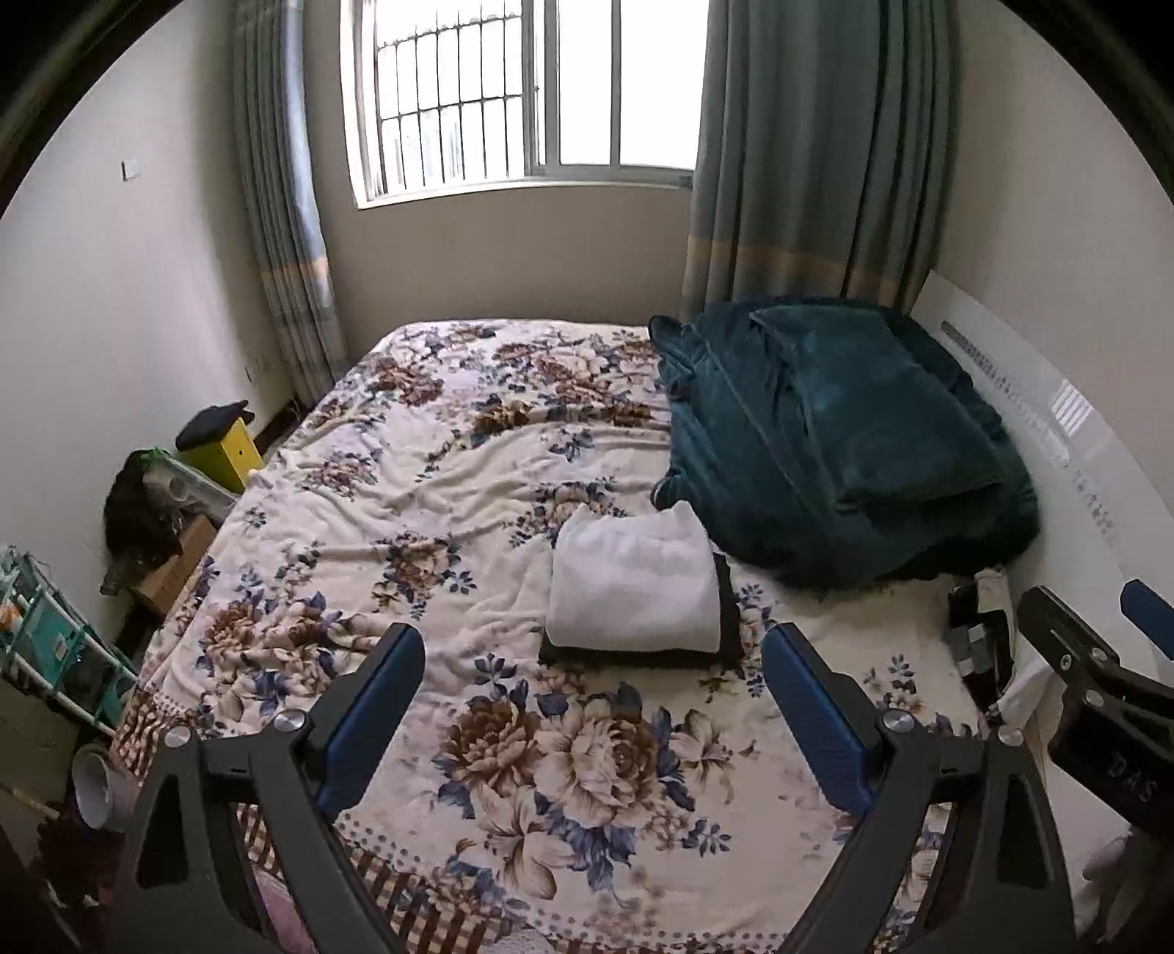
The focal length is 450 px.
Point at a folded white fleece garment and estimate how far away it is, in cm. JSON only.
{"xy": [635, 580], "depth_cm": 63.4}
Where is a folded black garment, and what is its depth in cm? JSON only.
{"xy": [727, 624], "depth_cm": 65.1}
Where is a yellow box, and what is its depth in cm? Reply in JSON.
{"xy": [221, 456], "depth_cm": 121.6}
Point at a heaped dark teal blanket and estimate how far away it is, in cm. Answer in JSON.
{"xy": [837, 441], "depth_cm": 71.4}
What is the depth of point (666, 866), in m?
0.41
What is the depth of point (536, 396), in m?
1.09
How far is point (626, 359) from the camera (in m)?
1.22
